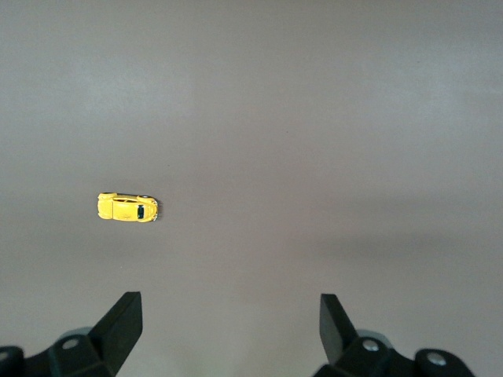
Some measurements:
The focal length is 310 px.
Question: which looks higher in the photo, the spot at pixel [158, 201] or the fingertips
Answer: the spot at pixel [158, 201]

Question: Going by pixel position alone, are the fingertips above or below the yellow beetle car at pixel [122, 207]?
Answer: below

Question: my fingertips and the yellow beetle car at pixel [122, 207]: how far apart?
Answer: 422mm

